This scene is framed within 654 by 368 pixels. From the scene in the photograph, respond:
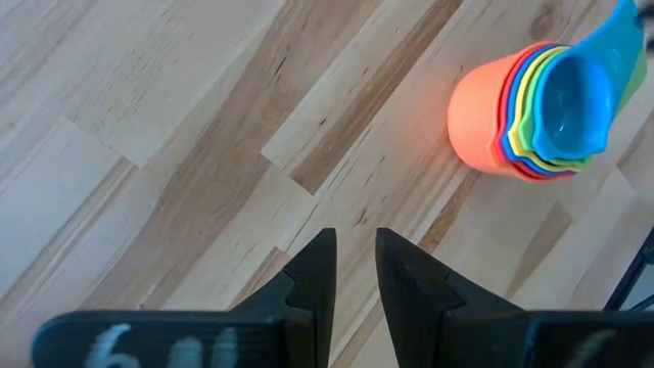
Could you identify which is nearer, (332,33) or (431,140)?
(332,33)

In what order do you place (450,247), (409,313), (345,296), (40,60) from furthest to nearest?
1. (450,247)
2. (345,296)
3. (40,60)
4. (409,313)

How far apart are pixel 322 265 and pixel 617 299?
1.324 feet

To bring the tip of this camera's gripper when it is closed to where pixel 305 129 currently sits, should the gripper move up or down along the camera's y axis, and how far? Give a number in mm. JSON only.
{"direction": "up", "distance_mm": 55}

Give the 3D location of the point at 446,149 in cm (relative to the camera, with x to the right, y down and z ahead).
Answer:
(8.7, -2.8, 24.5)

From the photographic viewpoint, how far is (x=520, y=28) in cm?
25.5

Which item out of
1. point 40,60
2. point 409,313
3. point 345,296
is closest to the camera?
point 409,313

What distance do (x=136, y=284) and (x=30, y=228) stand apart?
0.059m

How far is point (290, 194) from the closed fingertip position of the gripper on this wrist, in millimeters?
108

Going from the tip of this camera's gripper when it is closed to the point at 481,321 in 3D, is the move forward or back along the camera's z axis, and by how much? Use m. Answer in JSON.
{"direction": "back", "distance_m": 0.062}

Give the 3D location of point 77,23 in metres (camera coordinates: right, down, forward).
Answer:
(-0.127, -0.082, 0.164)

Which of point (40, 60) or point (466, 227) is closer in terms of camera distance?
point (40, 60)

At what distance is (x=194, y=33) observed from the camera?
0.597ft

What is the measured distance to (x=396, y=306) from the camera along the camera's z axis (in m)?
0.083

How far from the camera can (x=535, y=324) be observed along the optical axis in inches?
1.47

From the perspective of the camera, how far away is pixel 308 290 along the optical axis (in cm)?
6.5

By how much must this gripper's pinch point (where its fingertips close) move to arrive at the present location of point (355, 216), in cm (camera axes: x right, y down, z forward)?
(0.7, 0.1, 11.7)

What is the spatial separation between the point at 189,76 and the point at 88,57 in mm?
48

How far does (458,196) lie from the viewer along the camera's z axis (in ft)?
0.832

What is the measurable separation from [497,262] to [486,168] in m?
0.101

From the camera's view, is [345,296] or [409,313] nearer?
[409,313]

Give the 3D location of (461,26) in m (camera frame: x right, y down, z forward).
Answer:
(0.095, -0.116, 0.237)

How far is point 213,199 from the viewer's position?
195 millimetres

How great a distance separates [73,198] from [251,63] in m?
0.121

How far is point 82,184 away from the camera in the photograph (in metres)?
0.173

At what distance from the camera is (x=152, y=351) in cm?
3.6
